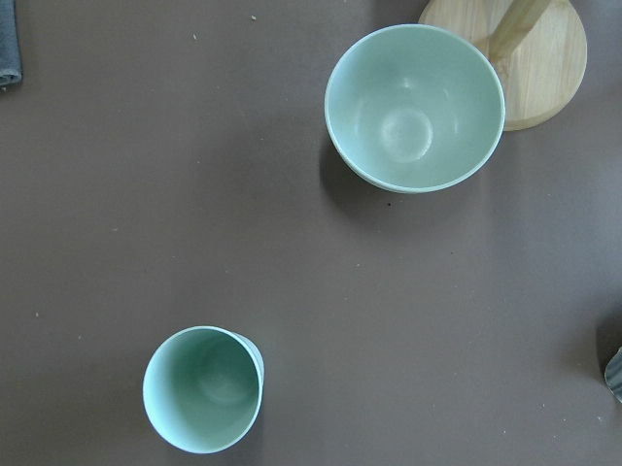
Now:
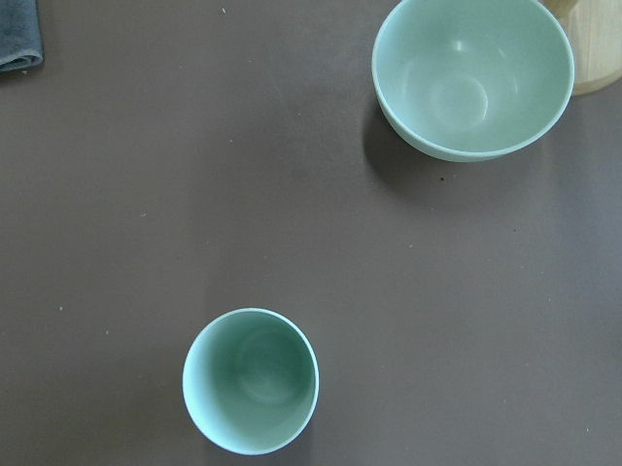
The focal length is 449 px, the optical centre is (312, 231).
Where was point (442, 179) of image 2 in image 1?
[389, 204]
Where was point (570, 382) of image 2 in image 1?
[492, 390]
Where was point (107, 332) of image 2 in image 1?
[79, 337]
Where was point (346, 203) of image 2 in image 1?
[302, 224]
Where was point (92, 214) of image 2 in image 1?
[67, 227]
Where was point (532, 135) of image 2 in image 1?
[464, 173]
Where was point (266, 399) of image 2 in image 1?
[223, 401]
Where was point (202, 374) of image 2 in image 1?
[162, 381]
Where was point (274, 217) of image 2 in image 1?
[236, 235]
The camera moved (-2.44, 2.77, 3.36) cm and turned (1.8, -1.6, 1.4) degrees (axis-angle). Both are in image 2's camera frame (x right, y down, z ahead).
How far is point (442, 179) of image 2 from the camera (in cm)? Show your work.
In image 1: (389, 204)
Lens distortion: small
Without the rotation = (389, 204) rotated by (-1.8, 1.6, -1.4) degrees = (401, 216)
Disparity in x = 401 − 442 = -41 px
Pixels from centre = 401 − 312 = 89 px
Depth = (focal length × move right − pixels from centre × move ahead) ÷ disparity = (449 × (-2.44) − 89 × 3.36) ÷ (-41) = (-1095.56 − 299.04) ÷ (-41) = -1394.6 ÷ (-41) = 34.0 cm
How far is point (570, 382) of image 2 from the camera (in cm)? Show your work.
In image 1: (492, 390)
Lens distortion: small
Without the rotation = (492, 390) rotated by (-1.8, 1.6, -1.4) degrees = (513, 403)
Disparity in x = 513 − 570 = -57 px
Pixels from centre = 513 − 312 = 201 px
Depth = (focal length × move right − pixels from centre × move ahead) ÷ disparity = (449 × (-2.44) − 201 × 3.36) ÷ (-57) = (-1095.56 − 675.36) ÷ (-57) = -1770.92 ÷ (-57) = 31.1 cm
